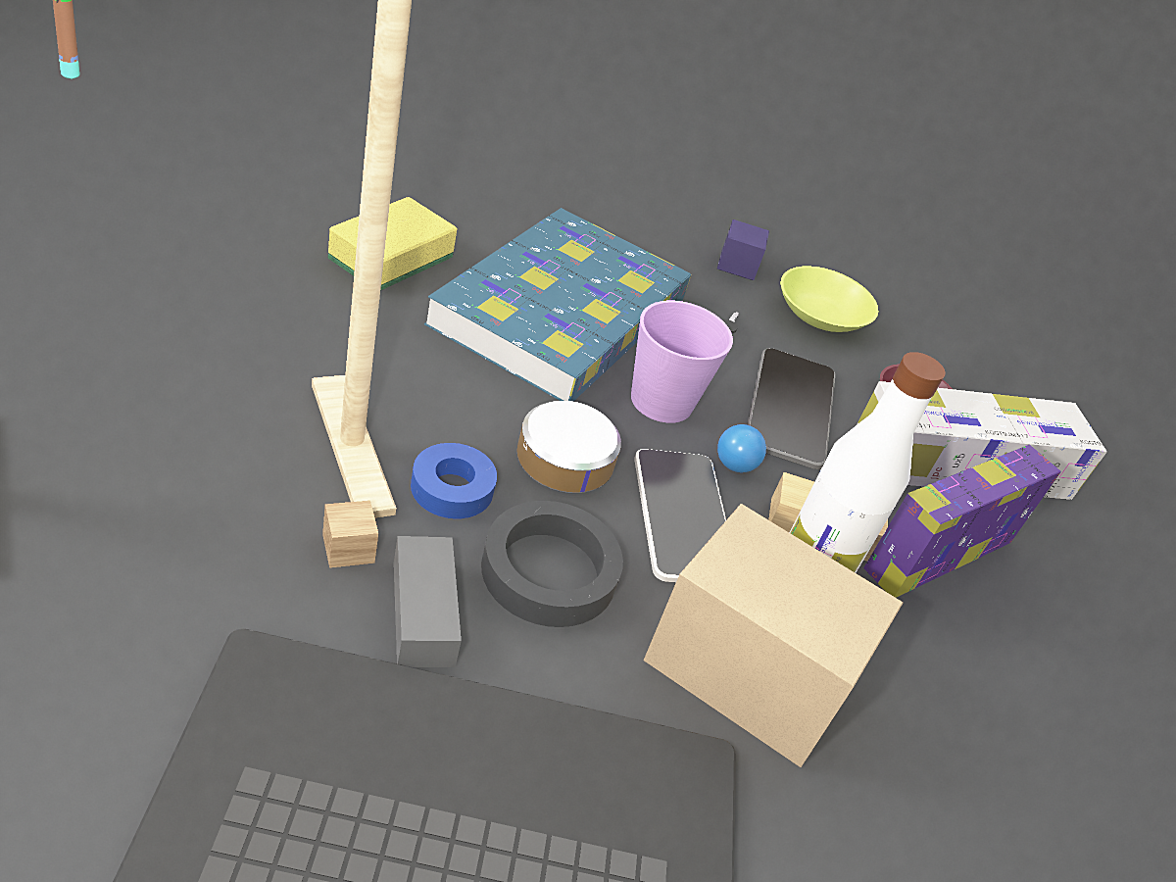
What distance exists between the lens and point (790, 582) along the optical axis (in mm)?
737

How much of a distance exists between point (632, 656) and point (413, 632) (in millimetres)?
166

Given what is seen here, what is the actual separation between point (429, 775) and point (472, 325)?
45.2 cm

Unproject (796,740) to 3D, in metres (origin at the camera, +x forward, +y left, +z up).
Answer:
(0.737, -0.143, -0.205)

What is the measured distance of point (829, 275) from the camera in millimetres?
1213

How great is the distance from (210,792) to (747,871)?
334 mm

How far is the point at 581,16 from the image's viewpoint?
1.685 metres

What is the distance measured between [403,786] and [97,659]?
21.7cm

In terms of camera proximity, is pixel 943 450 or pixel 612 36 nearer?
pixel 943 450

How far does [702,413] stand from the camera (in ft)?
3.333

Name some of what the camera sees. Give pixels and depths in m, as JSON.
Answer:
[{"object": "block", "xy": [743, 250], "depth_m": 1.190}]

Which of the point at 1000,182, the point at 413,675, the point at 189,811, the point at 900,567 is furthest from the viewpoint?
the point at 1000,182

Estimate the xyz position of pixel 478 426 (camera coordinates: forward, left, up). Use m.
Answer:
(0.934, 0.095, 0.012)

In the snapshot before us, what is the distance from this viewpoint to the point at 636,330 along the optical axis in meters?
1.054

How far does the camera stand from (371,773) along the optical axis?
0.662 m

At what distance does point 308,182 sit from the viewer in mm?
1161

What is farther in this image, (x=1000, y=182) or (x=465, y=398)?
(x=1000, y=182)

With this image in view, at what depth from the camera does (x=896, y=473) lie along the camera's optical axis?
76.5cm
